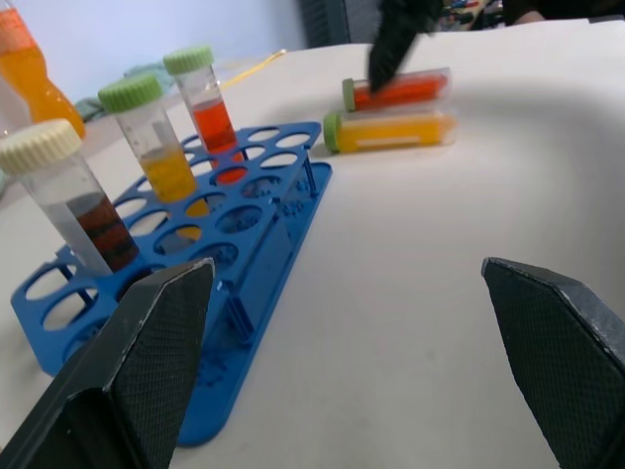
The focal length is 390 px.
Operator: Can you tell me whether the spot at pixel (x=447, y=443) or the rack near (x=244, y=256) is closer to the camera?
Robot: The spot at pixel (x=447, y=443).
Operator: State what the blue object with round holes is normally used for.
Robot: Holding tubes upright
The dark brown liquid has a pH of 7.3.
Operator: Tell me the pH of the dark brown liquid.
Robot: The dark brown liquid has a pH of 7.3.
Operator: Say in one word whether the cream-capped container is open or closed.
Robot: Closed
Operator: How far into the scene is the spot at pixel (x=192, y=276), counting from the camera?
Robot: 8.6 cm.
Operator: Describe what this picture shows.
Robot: A gripper is over a pale table with a blue rack holding three capped tubes of coloured liquid, while two more tubes lie on the table beyond it.
